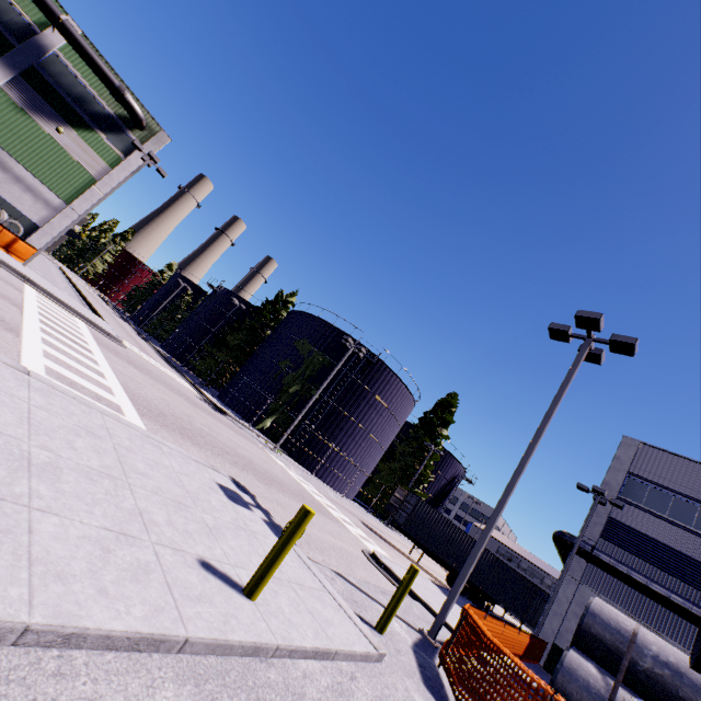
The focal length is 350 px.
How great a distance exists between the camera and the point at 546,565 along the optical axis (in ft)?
212

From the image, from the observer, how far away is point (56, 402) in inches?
217

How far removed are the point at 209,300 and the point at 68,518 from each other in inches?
2064

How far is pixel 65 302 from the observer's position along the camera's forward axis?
18016 mm

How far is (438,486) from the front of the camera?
4716cm

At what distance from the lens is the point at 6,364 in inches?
216

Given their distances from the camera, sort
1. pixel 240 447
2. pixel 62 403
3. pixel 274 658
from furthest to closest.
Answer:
pixel 240 447
pixel 62 403
pixel 274 658

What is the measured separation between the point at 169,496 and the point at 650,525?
1074 inches

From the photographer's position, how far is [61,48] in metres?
25.0

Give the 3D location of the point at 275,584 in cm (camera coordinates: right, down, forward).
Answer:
(-108, 337, 505)

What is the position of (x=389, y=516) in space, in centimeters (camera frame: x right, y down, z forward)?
(440, 1879, 3969)

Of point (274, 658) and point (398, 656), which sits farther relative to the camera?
point (398, 656)

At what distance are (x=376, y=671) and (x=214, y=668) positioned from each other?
128 inches

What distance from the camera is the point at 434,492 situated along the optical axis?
46.8 m

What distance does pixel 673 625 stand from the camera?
18281 mm

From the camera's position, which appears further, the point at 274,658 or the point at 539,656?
the point at 539,656

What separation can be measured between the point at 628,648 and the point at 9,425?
15816 millimetres

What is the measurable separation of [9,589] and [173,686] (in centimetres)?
136

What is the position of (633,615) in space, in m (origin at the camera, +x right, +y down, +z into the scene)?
(15.49, 14.47, 19.17)

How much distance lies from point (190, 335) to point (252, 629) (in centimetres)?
4985

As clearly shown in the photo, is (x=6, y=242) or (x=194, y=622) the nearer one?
(x=194, y=622)

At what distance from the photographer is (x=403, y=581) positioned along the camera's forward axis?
6898 mm

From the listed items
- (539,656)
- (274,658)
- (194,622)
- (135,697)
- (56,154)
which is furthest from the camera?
(56,154)
